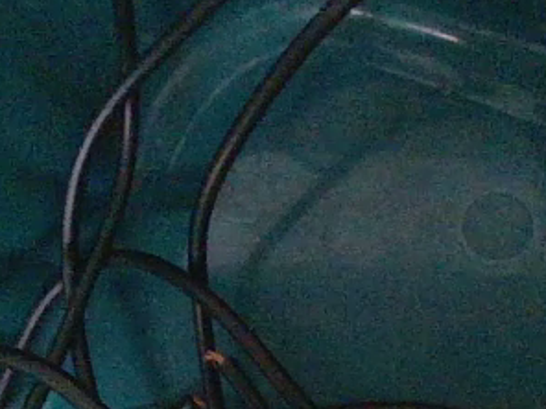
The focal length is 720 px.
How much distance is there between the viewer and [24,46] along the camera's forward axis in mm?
105

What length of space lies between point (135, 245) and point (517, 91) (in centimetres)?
7.5

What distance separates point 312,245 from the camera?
0.435 feet

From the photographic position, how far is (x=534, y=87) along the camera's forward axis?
0.124 meters

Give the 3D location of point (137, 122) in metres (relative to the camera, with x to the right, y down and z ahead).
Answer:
(-0.022, -0.013, 0.121)

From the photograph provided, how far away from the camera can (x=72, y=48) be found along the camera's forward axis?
0.112m

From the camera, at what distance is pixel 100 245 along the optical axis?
0.126m

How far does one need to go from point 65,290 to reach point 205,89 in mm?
45

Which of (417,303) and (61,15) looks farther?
(417,303)

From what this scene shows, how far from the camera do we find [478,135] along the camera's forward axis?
12.6cm

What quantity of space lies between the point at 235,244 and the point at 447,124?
44 mm

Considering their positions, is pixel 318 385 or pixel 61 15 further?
pixel 318 385

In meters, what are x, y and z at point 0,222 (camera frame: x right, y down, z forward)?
(-0.045, 0.003, 0.118)

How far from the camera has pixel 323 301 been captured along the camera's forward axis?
0.131 meters

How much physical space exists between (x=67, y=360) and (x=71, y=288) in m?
0.018

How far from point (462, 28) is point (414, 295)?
0.047m

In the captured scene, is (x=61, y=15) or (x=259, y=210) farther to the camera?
(x=259, y=210)

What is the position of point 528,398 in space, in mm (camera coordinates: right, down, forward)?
(43, 33, 120)

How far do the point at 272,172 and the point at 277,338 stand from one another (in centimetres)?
3.1

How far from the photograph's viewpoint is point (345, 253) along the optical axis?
131mm

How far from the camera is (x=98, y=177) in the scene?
0.130m
